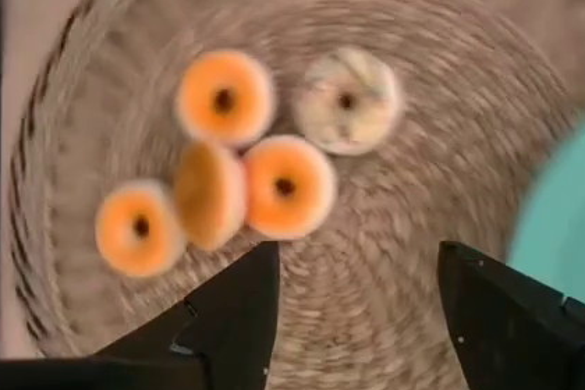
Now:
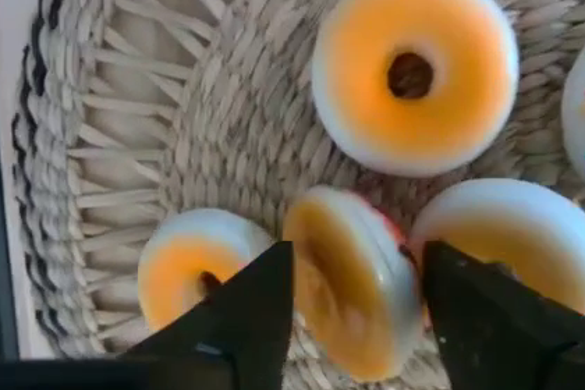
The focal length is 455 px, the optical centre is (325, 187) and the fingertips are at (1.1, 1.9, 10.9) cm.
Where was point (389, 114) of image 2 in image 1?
[215, 119]
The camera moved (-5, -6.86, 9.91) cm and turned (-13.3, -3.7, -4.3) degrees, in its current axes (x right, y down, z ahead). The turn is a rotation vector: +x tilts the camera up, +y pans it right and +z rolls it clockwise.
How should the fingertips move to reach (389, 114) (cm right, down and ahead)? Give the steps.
In image 1: (215, 119)
Lens distortion: small
With the camera's turn undone = (215, 119) rotated by (13.3, 3.7, 4.3) degrees = (249, -1)
Disparity in x = 249 - 389 = -140 px
Pixels from centre = 249 - 325 = -76 px
Depth = (focal length × move right - pixels from centre × move ahead) / disparity = (455 × (-5) - (-76) × 9.91) / (-140) = (-2275 - (-753.16)) / (-140) = -1521.84 / (-140) = 10.9 cm
Right of the camera = (x - centre x) × depth / focal length = (389 - 325) × 10.9 / 455 = 1.5 cm
Down from the camera = (y - centre y) × depth / focal length = (114 - 187) × 10.9 / 455 = -1.7 cm
Offset = (right, down, depth) - fingertips = (1.5, -1.7, 10.9) - (1.1, 1.9, 10.9) = (0.4, -3.6, 0.0) cm
Would closing now pinch that exact spot? no
